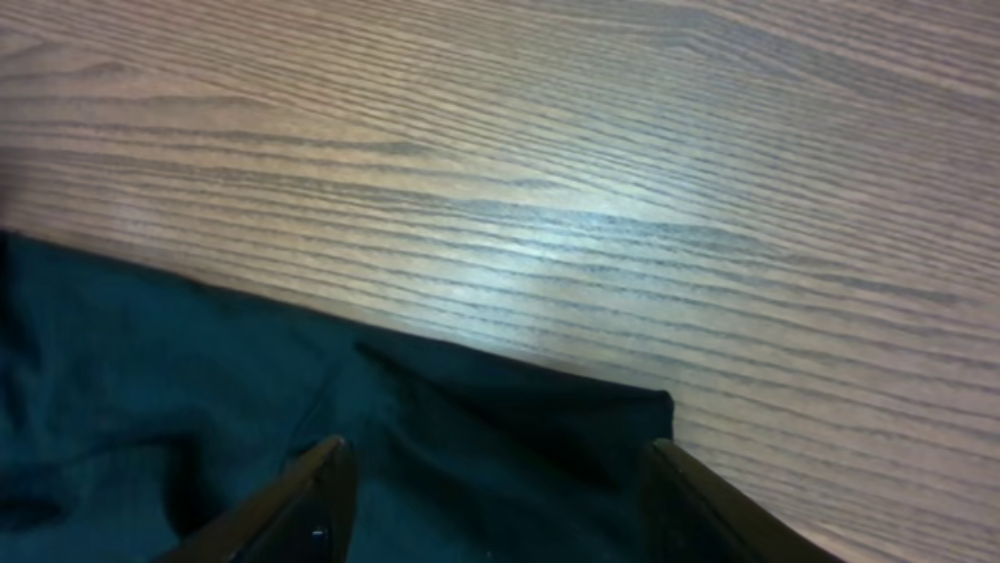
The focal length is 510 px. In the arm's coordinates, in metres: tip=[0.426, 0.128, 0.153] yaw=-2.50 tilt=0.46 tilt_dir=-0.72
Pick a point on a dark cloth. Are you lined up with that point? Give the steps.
Dark cloth: at (178, 382)
Going straight down, the gripper lands at: (530, 356)
Error right in the picture ≈ -0.190 m
Error up in the picture ≈ -0.018 m
Picture right, in the arm's axes = (cos(yaw), sin(yaw)) = (cos(-2.50), sin(-2.50)) = (-0.801, -0.598)
Picture up, in the arm's axes = (-sin(yaw), cos(yaw)) = (0.598, -0.801)
Move = error right × picture right + error up × picture up = -0.190 × (-0.801, -0.598) + (-0.018) × (0.598, -0.801) = (0.141, 0.128) m
Goal = tip + move = (0.426, 0.128) + (0.141, 0.128) = (0.567, 0.256) m
Length of the move = √(0.141² + 0.128²) = 0.190 m
Lined up (within 0.02 m)? 0.190 ≥ 0.02, so no
